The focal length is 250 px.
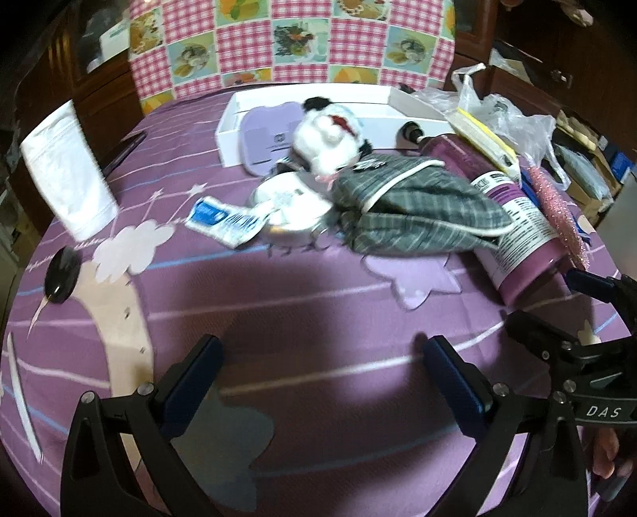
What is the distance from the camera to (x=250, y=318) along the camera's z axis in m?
0.122

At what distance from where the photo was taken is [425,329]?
118 mm

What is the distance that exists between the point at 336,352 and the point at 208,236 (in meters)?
0.116

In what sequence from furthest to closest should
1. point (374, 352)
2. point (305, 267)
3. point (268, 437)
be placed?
point (305, 267)
point (374, 352)
point (268, 437)

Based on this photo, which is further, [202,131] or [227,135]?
[202,131]

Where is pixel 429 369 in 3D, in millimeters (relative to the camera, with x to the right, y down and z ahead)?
(50, 49, 101)

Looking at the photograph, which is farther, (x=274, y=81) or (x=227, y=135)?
(x=274, y=81)

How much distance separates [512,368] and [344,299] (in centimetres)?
11.0

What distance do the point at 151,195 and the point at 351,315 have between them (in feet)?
0.730

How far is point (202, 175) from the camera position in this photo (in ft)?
0.680

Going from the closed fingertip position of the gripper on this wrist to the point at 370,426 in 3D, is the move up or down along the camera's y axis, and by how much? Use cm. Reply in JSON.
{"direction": "down", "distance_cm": 3.6}

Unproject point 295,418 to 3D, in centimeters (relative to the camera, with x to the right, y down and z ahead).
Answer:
(-1.3, 6.7, 9.3)

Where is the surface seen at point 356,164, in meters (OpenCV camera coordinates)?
(0.022, -0.069, 0.153)

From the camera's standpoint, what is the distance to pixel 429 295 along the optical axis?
130 mm

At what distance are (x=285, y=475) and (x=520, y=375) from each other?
136mm

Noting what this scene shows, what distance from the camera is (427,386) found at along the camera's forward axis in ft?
0.329

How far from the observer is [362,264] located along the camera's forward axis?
144 millimetres

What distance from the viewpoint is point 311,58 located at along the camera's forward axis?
0.391 meters

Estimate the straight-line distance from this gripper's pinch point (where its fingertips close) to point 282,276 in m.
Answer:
0.038

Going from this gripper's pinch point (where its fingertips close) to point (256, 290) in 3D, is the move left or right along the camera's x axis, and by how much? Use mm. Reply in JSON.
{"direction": "left", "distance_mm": 37}

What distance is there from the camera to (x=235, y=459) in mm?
78

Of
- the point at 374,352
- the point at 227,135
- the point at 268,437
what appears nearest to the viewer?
the point at 268,437

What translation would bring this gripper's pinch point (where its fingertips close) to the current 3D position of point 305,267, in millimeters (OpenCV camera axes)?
(-10, -34, 11)

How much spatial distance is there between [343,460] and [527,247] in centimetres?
13.7

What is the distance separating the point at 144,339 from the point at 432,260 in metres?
0.184

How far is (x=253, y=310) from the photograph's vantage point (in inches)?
4.90

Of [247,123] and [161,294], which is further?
[247,123]
